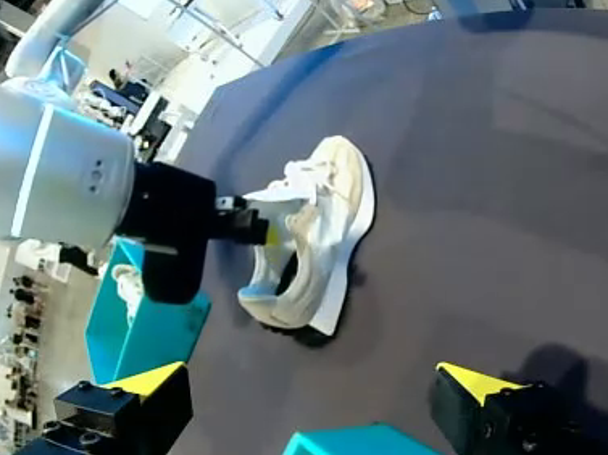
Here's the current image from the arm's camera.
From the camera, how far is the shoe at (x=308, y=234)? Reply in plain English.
The shoe at (x=308, y=234) sits about 38.9 centimetres away.
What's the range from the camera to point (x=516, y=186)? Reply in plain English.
Maybe 32.6 centimetres.
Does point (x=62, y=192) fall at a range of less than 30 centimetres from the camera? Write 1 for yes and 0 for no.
1
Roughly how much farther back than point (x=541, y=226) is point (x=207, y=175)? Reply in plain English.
Point (x=207, y=175) is 60.8 centimetres farther back.
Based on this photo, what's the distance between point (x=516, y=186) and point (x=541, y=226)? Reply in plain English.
The distance is about 5.8 centimetres.
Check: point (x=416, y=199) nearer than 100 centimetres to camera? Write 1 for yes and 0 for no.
1
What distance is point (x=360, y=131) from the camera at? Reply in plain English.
I'd say 53.9 centimetres.
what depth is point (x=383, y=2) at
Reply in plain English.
Close to 203.7 centimetres.
